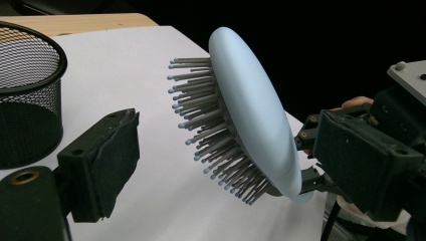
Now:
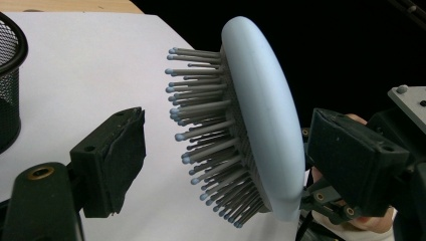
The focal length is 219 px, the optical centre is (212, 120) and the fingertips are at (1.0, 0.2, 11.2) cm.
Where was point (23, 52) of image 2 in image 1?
[64, 66]
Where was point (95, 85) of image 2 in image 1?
[121, 93]
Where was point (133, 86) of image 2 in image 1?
[154, 92]
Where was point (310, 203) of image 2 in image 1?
[322, 184]
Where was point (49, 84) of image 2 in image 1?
[83, 95]
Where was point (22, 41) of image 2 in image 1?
[62, 57]
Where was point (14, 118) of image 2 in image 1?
[57, 126]
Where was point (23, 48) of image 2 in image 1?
[63, 62]
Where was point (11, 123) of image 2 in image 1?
[54, 129]
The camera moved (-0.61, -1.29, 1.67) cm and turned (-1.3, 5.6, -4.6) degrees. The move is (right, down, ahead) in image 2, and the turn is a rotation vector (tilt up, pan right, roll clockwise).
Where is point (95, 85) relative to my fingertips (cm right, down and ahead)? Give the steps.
Same point in image 1: (121, 93)
Lens distortion: small
With the camera's turn undone = (121, 93) rotated by (1.3, -5.6, 4.6) degrees = (97, 78)
Disparity in y = 78 − 85 = -7 px, too small to triangulate
Estimated depth ≈ 29.3 cm
Right of the camera = (x − centre x) × depth / focal length = (95 − 212) × 29.3 / 219 = -15.7 cm
Down from the camera = (y − centre y) × depth / focal length = (85 − 120) × 29.3 / 219 = -4.7 cm
Offset = (right, down, depth) − fingertips = (-15.7, -4.7, 29.3) − (1.0, 0.2, 11.2) = (-16.7, -4.9, 18.1) cm
If I closed now, would that point be between the fingertips? no
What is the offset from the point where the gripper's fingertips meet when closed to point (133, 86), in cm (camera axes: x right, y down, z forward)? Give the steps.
Same point in image 1: (154, 92)
Lens distortion: small
With the camera's turn undone = (154, 92) rotated by (1.3, -5.6, 4.6) degrees = (133, 80)
Disparity in y = 80 − 86 = -6 px, too small to triangulate
Estimated depth ≈ 33.1 cm
Right of the camera ≈ -12.1 cm
Down from the camera ≈ -5.1 cm
Offset = (right, down, depth) − fingertips = (-12.1, -5.1, 33.1) − (1.0, 0.2, 11.2) = (-13.1, -5.3, 21.9) cm
If I closed now, would that point be between the fingertips? no
